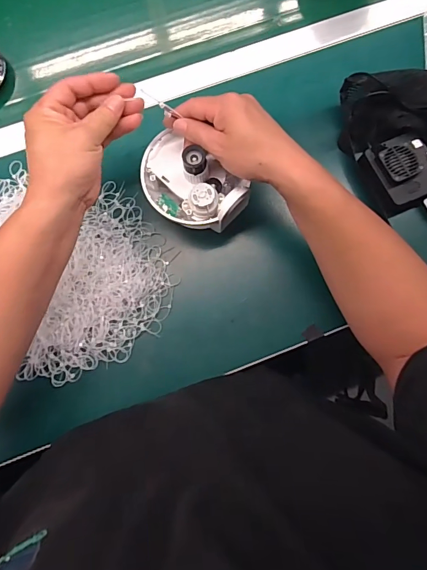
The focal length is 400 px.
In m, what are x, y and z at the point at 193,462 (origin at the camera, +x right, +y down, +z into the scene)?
(-0.015, 0.121, 0.324)

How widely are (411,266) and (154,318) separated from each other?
10.68 inches

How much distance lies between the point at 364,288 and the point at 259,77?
316 mm

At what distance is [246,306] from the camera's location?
480 millimetres

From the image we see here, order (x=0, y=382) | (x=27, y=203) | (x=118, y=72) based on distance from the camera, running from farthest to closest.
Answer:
1. (x=118, y=72)
2. (x=0, y=382)
3. (x=27, y=203)

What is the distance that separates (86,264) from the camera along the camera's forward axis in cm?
45.1

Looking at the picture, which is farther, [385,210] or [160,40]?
[160,40]

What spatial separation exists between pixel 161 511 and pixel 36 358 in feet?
0.80

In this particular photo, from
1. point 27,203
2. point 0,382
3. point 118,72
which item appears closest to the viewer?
point 27,203

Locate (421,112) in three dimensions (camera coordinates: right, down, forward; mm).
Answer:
(235, -197, 420)

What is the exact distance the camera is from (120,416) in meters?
0.44

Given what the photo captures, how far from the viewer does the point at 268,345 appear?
18.53 inches

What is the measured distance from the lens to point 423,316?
355 mm

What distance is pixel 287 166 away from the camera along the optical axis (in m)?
0.33

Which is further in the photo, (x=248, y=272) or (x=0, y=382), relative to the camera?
(x=248, y=272)

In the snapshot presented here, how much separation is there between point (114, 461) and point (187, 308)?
0.550 ft

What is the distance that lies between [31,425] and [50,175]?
290 mm

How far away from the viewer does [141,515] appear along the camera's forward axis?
29.0 centimetres

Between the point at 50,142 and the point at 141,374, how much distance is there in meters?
0.27

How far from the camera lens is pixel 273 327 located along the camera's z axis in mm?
478

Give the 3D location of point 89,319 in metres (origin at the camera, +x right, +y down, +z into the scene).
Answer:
(-0.137, 0.031, 0.454)

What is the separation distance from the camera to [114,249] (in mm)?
463

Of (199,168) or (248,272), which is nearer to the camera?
(199,168)
